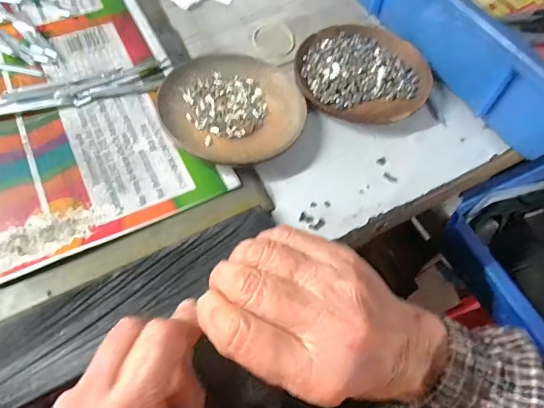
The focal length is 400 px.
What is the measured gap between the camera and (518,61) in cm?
28.4

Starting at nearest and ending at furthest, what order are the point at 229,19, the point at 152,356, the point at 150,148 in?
1. the point at 152,356
2. the point at 150,148
3. the point at 229,19

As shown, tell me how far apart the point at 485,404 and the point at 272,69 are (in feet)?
0.922

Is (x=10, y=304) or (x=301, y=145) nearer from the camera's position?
(x=10, y=304)

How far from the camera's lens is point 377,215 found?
29.9 cm

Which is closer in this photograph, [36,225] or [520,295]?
[36,225]

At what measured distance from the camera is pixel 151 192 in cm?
29.1

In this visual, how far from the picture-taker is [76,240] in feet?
0.874

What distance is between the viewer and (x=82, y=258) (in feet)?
0.857

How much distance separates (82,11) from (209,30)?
0.122m

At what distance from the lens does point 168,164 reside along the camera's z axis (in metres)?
0.304

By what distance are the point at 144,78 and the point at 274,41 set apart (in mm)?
128

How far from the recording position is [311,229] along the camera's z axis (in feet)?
0.949

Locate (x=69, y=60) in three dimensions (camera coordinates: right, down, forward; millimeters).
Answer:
(-176, -125, 349)

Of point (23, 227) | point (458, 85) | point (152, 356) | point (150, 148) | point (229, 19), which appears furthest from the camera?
point (229, 19)

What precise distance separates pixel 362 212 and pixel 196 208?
4.73 inches

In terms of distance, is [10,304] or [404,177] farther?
[404,177]

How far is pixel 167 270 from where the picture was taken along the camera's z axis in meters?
0.256

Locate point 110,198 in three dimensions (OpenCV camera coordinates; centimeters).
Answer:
(-11.5, -0.4, 28.6)

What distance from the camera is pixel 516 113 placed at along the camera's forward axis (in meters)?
0.314

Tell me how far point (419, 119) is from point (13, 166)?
323 mm

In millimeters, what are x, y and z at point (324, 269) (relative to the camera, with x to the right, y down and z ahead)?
(23, 29, 181)

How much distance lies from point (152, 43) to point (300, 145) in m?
0.173
